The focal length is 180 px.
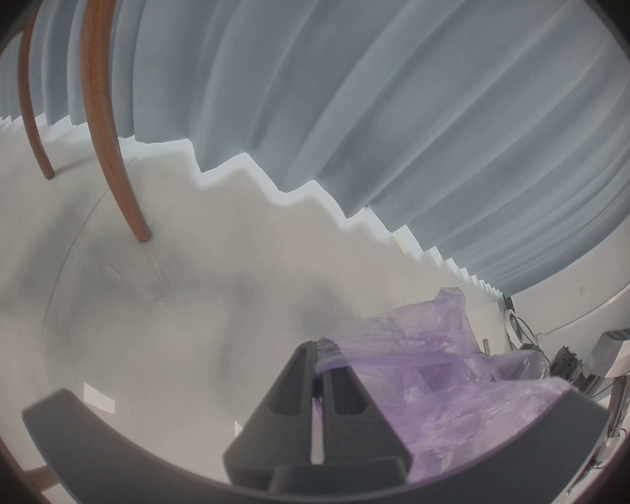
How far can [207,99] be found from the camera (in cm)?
22.3

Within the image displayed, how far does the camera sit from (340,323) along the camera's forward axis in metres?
0.374

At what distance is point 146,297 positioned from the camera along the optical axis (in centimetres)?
21.8

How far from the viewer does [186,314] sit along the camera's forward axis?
0.243 m

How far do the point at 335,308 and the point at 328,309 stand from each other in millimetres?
18

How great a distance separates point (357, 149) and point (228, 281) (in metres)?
0.403

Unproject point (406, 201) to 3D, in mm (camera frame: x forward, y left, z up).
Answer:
(503, -272, 150)

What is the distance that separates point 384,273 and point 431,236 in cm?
28.2

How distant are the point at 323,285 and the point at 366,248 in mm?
202

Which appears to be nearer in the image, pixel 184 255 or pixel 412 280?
pixel 184 255

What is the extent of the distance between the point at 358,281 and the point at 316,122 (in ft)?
1.200

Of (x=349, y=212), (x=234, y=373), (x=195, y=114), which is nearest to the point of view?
(x=234, y=373)

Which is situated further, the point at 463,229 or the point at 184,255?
the point at 463,229

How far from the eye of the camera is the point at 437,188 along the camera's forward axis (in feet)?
1.410

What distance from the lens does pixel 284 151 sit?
0.367 m

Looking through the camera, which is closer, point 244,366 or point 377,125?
point 244,366

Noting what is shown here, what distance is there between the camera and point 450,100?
230mm

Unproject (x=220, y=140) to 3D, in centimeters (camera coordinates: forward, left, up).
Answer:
(31.4, 19.4, 22.7)

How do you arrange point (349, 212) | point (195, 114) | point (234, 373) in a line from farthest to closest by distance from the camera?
1. point (349, 212)
2. point (195, 114)
3. point (234, 373)

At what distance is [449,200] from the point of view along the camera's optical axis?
52.0 cm

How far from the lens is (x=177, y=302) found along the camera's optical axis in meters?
0.242

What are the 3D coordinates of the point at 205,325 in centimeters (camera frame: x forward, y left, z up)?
(25.1, 17.0, -11.6)

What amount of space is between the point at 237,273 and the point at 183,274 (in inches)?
3.71
